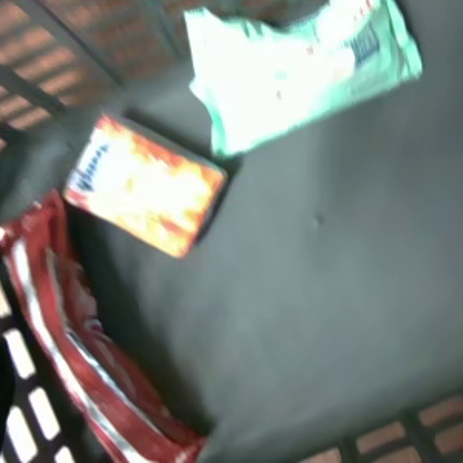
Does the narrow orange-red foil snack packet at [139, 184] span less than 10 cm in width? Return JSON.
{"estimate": true}
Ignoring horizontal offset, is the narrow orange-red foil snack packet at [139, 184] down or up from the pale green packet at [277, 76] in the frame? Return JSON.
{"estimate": "down"}
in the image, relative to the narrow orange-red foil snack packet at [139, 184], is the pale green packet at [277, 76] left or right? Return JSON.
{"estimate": "right"}
